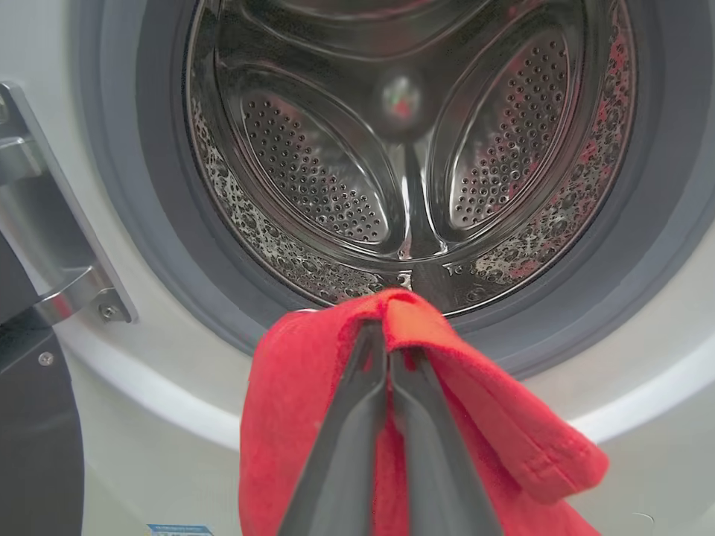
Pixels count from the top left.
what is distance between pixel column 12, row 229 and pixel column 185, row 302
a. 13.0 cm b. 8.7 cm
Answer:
b.
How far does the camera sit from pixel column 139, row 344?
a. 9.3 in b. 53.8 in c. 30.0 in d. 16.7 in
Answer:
a.
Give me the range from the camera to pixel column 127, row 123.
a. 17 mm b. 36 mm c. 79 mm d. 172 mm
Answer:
d.
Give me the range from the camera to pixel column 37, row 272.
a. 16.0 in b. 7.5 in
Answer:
b.
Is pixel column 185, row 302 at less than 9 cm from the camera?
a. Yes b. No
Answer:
b.
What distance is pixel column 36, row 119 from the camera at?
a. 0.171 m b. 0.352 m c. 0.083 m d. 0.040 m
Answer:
a.
